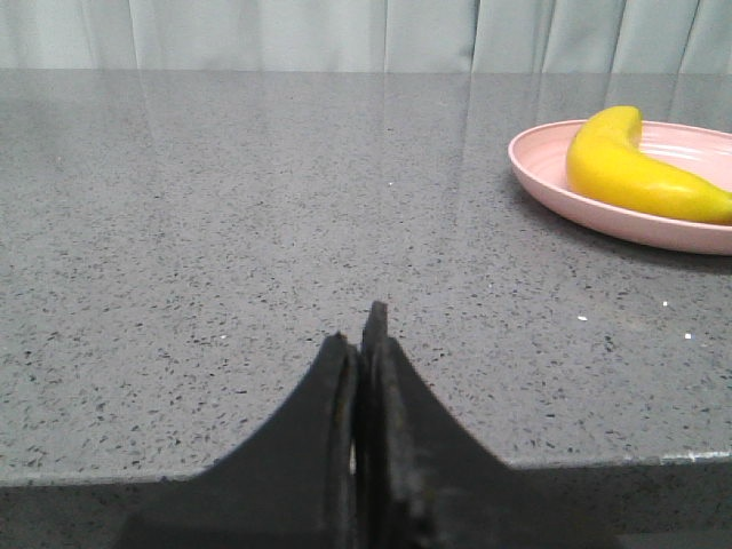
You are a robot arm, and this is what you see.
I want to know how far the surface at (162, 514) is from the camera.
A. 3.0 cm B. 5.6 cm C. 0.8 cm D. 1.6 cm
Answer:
B.
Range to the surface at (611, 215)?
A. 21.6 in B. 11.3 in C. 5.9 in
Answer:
B.
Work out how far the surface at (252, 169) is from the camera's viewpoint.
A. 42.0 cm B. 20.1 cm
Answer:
A.
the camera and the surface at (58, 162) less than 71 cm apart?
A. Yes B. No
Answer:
A.
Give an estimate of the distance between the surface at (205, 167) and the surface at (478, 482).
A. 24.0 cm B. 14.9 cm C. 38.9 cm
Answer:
C.
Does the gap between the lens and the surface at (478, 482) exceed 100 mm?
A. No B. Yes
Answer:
A.
